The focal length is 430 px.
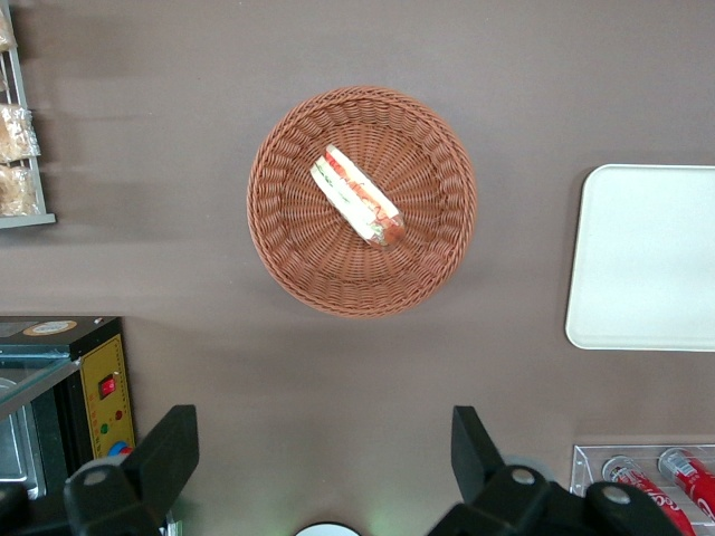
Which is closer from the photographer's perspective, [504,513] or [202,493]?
[504,513]

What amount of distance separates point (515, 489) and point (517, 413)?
2.066 ft

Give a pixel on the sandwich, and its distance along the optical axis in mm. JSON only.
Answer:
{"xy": [355, 195], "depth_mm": 496}

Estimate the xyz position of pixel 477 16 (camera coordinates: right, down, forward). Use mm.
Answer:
(150, -331, 553)

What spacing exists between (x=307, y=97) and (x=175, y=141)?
0.191 meters

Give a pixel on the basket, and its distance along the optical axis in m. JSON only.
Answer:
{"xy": [280, 239], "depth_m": 0.596}

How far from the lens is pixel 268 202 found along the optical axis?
0.576m

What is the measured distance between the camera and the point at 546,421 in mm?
672

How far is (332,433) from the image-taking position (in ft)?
2.241

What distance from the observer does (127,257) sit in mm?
628

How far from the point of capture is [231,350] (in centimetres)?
65.6

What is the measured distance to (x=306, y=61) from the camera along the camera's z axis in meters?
0.568

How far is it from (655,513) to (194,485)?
2.496ft

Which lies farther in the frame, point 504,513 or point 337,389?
point 337,389

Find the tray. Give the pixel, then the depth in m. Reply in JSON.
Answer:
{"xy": [648, 257], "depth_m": 0.614}

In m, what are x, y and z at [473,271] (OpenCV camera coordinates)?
(0.162, -0.003, 0.623)

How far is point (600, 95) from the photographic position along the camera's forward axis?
57.0cm

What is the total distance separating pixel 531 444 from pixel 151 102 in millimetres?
753

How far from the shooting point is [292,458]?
2.276 feet

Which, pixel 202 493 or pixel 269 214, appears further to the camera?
pixel 202 493
